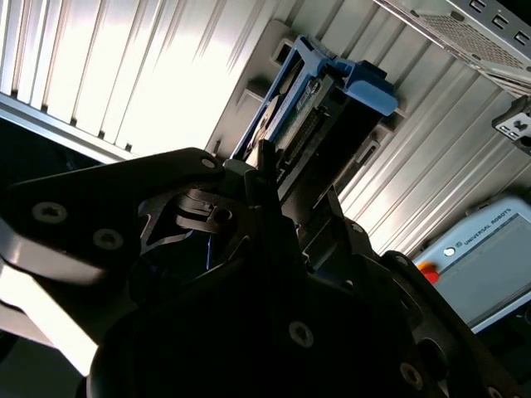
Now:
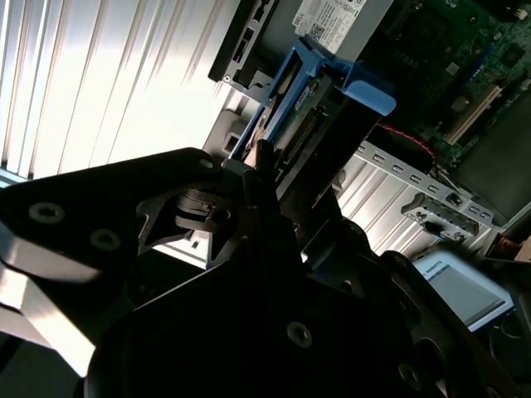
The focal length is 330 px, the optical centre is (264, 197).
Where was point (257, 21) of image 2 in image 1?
out of view
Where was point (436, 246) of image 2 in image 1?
[504, 192]
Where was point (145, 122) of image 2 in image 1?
[178, 42]
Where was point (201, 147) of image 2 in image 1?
[241, 73]
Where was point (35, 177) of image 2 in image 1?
[49, 112]
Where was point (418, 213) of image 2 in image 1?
[517, 123]
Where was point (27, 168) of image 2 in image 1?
[40, 102]
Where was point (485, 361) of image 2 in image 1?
on the gripper
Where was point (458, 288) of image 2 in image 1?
[525, 243]
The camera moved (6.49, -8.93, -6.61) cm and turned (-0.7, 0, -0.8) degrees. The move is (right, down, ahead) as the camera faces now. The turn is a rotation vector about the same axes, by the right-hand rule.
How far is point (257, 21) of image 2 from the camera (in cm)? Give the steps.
Match in image 1: out of view, so can't triangulate
Depth: about 24.5 cm
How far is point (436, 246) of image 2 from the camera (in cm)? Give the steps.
Match in image 1: (504, 192)
Lens distortion: small
Corrected for the turn = (504, 192) rotated by (0.7, 0, 0.8) degrees = (504, 191)
Parallax in x = 504 - 436 = 68 px
Pixels from centre = 504 - 264 = 240 px
Depth = (focal length * move right - pixels from centre * move ahead) / parallax = (330 * 6.49 - 240 * (-6.61)) / 68 = (2141.7 - (-1586.4)) / 68 = 3728.1 / 68 = 54.8 cm
